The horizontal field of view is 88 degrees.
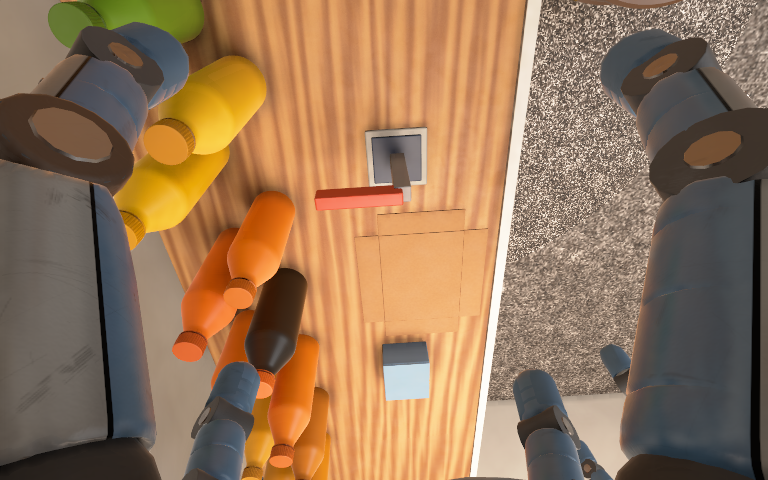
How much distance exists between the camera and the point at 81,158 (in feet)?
0.234

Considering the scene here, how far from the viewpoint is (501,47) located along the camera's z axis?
1.910 feet

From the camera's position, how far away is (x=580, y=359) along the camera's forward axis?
89.23 inches

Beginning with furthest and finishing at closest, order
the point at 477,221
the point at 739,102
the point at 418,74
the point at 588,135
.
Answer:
the point at 588,135 > the point at 477,221 > the point at 418,74 > the point at 739,102

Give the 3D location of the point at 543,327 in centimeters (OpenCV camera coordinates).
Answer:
(84.0, 46.1, 211.7)

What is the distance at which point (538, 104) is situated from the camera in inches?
58.32

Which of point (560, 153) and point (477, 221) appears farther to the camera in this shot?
point (560, 153)

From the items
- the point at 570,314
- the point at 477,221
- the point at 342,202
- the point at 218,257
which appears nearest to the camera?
the point at 342,202

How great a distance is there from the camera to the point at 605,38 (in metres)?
1.367

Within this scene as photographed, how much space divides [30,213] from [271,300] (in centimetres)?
66.5

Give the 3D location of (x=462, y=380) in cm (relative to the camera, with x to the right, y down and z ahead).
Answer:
(19.3, 34.6, 99.0)

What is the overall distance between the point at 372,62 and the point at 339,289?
435 mm

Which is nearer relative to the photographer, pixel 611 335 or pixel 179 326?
pixel 179 326

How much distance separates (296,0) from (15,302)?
1.952 ft

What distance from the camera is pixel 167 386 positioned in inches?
46.95

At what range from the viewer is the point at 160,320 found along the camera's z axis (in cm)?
117.8

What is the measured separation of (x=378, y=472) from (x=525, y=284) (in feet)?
3.707

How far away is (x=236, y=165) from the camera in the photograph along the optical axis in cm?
66.7

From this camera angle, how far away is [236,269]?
53.6cm

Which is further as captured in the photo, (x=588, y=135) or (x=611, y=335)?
(x=611, y=335)

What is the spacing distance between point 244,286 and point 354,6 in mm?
403

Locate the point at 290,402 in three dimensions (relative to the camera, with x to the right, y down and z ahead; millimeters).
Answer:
(-172, 298, 738)

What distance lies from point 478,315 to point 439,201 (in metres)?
0.299
